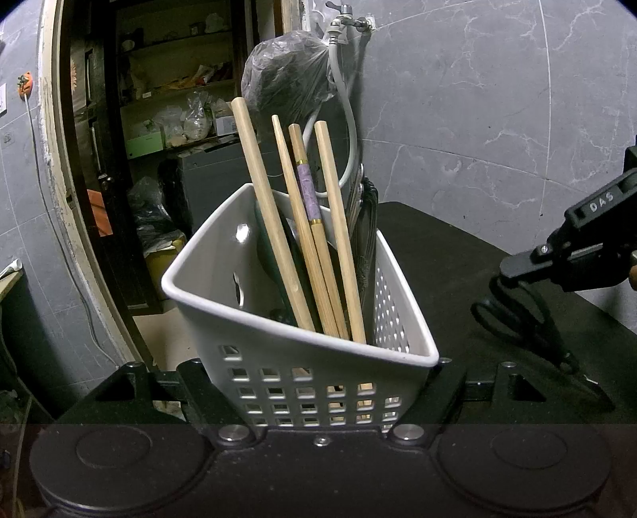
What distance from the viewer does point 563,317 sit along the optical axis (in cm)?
28.4

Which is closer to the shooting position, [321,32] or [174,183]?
[321,32]

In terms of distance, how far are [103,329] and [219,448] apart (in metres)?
1.000

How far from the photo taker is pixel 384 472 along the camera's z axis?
48mm

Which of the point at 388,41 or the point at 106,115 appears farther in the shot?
the point at 106,115

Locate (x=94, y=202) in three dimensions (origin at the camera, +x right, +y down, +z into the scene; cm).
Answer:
(-119.8, -38.1, 119.3)

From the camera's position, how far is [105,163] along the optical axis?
44.66 inches

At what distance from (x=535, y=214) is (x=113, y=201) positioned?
168.3 cm

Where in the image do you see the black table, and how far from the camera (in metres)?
(457, 258), 0.431 metres

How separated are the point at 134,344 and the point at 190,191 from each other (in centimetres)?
62.0

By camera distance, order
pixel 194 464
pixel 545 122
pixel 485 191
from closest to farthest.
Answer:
pixel 194 464
pixel 545 122
pixel 485 191

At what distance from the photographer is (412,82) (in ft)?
1.676

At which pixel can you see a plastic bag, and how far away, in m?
(287, 79), 0.543 m

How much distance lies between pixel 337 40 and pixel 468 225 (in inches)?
20.44

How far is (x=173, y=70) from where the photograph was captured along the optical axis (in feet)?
4.591

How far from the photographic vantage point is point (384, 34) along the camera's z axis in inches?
20.20

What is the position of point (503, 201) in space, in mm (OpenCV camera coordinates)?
(302, -124, 420)

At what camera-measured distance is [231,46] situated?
1.452 meters

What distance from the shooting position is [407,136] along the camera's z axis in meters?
0.592

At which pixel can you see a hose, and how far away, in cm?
(335, 66), 57.4 cm

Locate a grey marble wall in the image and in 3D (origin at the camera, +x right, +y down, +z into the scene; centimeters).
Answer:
[497, 99], at (28.1, -28.0, 35.2)

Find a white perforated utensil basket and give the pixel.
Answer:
(302, 359)

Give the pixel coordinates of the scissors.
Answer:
(524,318)
